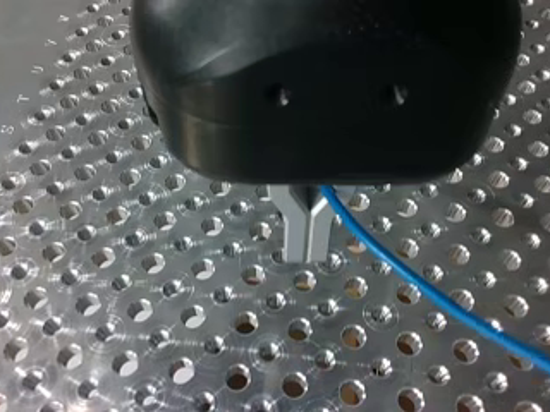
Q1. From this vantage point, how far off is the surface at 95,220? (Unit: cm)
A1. 21.7 centimeters.

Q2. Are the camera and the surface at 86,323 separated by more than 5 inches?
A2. Yes.

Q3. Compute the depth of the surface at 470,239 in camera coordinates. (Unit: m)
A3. 0.215 meters.

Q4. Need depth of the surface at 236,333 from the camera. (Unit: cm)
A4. 19.2 centimeters.

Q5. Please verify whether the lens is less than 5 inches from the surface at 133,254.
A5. No.

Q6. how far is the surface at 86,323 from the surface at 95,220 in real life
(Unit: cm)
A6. 4.5 centimeters.

